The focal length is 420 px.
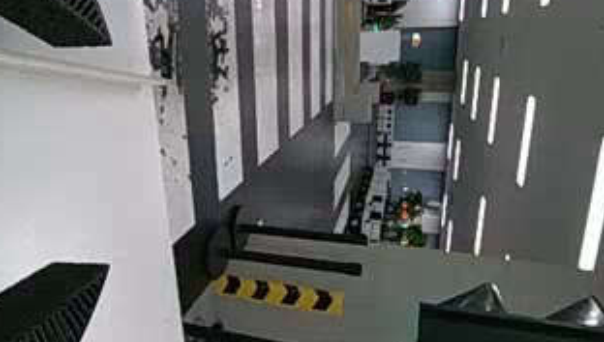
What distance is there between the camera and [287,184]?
417.0 centimetres

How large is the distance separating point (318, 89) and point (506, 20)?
4336mm

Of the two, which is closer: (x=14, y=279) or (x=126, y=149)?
(x=14, y=279)

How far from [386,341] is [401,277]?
0.43 meters

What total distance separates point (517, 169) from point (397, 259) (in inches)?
164.85

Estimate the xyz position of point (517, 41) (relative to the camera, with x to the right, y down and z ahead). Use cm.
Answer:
(330.0, -201.1, 671.7)

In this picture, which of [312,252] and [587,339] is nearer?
[587,339]

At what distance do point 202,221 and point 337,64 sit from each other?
473.1 cm

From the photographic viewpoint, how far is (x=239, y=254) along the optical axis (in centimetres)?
252.3

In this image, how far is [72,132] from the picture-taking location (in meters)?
0.41

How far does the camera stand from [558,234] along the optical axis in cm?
467.0

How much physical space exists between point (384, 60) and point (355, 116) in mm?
2403

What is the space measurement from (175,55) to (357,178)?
9293 mm

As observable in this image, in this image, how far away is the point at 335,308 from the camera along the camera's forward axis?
2.43 meters

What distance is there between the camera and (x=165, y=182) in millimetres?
1970

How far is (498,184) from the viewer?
747.3 cm

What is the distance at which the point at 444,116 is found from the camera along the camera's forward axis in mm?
13824

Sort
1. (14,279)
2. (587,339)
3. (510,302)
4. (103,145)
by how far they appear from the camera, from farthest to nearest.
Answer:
(510,302)
(587,339)
(103,145)
(14,279)

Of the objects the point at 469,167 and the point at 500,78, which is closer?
the point at 500,78

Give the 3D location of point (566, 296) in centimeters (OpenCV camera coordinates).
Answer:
(147.6, 70.6, 253.9)

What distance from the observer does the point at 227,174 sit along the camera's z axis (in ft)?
8.88

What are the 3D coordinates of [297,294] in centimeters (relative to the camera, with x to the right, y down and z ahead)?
(-3.6, 72.3, 249.4)

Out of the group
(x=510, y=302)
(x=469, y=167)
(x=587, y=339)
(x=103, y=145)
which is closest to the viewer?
(x=103, y=145)
